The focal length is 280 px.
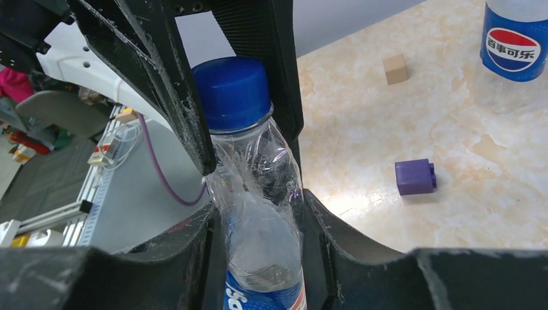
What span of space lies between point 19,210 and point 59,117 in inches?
72.08

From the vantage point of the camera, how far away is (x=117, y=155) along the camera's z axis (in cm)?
73.7

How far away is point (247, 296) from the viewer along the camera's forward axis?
0.126 m

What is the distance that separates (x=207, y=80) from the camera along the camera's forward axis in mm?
93

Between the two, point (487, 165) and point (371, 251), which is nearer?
point (371, 251)

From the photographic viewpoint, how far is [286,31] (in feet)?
0.306

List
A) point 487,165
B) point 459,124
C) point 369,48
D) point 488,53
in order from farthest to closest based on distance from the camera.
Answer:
point 369,48
point 459,124
point 487,165
point 488,53

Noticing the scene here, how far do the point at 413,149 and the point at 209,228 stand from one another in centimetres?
35.9

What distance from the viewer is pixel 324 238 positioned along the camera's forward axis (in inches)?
3.31

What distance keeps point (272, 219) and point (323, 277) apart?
0.040 meters

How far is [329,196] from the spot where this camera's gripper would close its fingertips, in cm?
27.1

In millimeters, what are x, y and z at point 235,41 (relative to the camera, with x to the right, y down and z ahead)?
(-17, -50, 120)

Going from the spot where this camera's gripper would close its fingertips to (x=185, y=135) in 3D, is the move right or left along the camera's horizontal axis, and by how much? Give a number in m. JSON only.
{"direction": "left", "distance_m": 0.026}

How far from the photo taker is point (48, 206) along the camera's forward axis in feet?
8.330

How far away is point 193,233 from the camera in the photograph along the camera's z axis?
86 millimetres

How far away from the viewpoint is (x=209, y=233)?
0.088m

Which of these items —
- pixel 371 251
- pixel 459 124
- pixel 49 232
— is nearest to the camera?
pixel 371 251

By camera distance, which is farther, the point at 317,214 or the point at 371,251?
the point at 317,214

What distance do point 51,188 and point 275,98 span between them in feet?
11.114

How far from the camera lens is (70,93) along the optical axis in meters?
1.576

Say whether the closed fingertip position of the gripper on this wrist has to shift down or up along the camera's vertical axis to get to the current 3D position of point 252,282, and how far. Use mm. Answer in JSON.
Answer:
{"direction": "down", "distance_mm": 35}

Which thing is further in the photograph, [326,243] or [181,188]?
[181,188]

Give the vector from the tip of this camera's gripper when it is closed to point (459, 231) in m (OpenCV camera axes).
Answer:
(0.210, 0.063, 0.159)

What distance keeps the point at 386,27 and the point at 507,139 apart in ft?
0.982

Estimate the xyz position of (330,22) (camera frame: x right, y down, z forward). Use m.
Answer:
(0.121, -0.289, 0.596)

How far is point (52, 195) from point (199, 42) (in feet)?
9.322

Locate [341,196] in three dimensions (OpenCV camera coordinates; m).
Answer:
(0.096, 0.055, 0.397)
